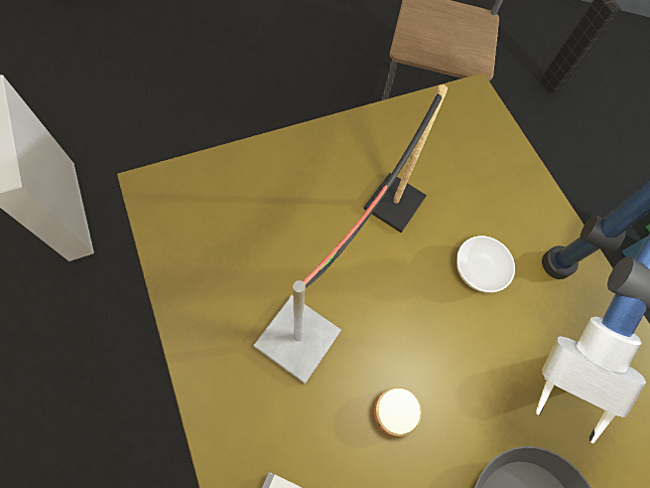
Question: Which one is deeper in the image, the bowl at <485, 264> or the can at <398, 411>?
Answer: bowl

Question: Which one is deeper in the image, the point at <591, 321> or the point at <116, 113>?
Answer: point at <116, 113>

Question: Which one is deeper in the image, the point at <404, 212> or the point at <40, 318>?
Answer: point at <40, 318>

